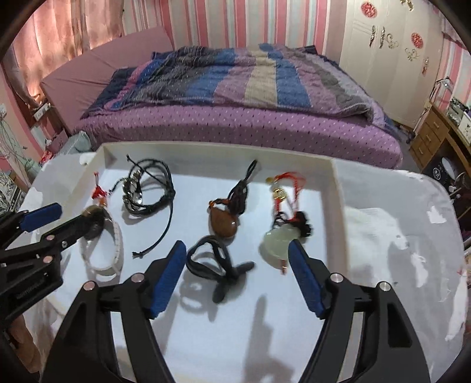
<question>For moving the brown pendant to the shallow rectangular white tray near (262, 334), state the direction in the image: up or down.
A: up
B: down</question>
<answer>B</answer>
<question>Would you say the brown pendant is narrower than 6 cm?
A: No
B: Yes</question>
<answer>B</answer>
